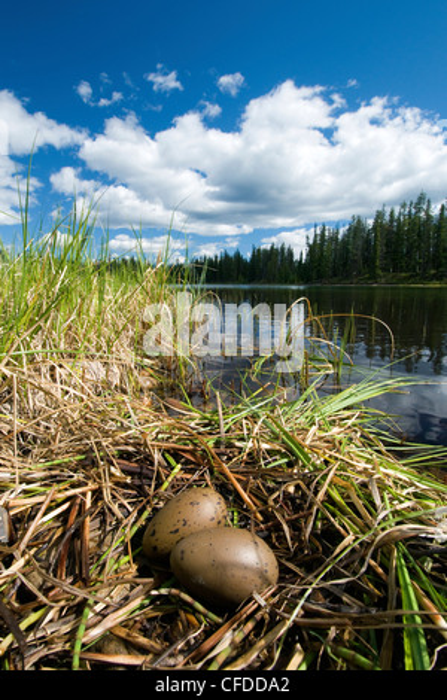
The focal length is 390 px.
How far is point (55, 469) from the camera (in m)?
0.409
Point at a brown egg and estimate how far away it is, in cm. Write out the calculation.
Position in the image: (224, 565)
Edge pixels: (170, 562), (277, 568)
Apparent size = √((277 - 170)² + (568 - 562)²) = 107 px
Real size ≈ 8.2 cm
Depth = focal length × real size / apparent size = 390 × 8.2 / 107 = 29.9 cm
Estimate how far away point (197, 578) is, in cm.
29.1
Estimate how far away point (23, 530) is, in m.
0.341
